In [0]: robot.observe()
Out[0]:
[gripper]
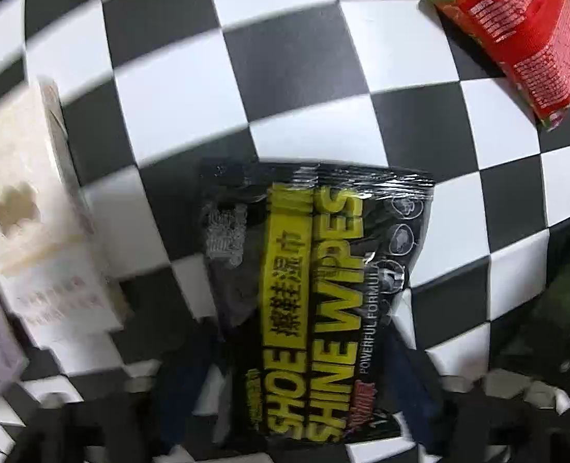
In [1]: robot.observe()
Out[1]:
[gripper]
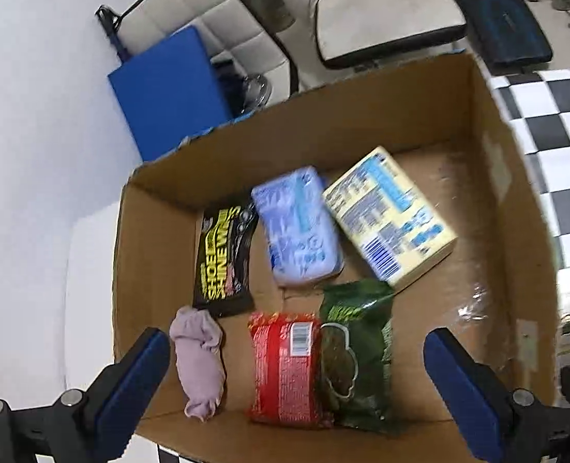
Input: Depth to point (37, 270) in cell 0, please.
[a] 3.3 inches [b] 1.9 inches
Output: [a]
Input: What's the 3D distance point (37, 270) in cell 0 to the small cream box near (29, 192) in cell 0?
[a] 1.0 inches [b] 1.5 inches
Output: [a]
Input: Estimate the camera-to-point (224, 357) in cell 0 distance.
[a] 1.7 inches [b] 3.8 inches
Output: [b]
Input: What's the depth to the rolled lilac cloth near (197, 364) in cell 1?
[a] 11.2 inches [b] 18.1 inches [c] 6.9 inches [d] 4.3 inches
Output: [a]
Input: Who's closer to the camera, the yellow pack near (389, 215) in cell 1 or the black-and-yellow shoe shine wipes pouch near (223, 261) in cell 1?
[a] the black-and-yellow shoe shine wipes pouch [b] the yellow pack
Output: [b]
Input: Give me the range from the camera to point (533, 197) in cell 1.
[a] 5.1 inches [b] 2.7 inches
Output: [a]
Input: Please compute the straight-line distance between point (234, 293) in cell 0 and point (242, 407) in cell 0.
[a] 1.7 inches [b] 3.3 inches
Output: [a]
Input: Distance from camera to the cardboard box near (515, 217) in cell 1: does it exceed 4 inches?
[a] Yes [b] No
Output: [a]
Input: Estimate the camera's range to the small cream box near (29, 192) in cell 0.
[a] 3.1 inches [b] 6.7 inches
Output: [a]
